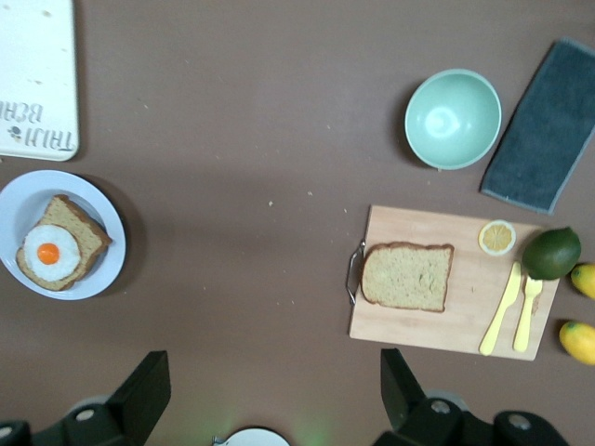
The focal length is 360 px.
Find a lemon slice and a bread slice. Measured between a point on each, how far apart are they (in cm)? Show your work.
Lemon slice: pixel (498, 234), depth ≈ 57.5 cm
Bread slice: pixel (405, 274), depth ≈ 58.5 cm
Offset across the image ≈ 16.1 cm
Depth offset = 58.5 − 57.5 = 1.0 cm
Straight-line distance = √(offset across the image² + depth offset²) = √(16.1² + 1.0²) = 16.1 cm
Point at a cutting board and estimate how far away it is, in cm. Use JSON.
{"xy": [478, 279], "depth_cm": 59.6}
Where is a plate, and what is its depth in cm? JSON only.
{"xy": [25, 197], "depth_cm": 57.3}
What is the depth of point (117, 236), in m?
0.581
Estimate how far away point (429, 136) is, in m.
0.547
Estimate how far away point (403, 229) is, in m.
0.582
